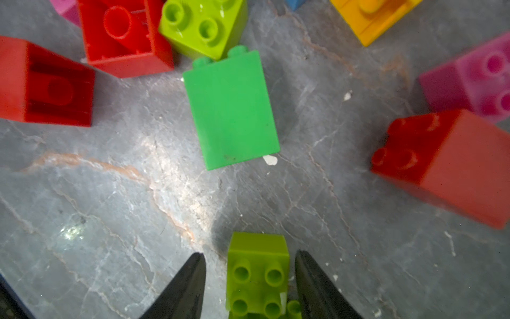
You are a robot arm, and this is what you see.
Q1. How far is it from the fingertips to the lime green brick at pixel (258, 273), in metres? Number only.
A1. 0.007

